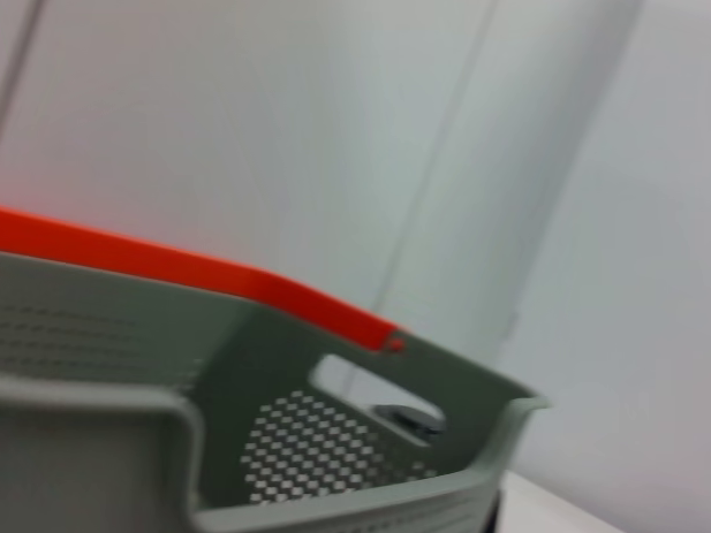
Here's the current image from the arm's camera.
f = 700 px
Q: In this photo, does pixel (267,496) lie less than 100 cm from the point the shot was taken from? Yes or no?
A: yes
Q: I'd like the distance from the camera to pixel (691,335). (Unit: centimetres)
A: 90.9 cm
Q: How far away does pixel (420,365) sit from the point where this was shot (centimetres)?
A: 46.2 cm
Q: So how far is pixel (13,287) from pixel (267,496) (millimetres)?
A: 230 mm
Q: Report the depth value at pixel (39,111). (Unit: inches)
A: 15.4 in
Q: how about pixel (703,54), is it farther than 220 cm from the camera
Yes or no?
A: no
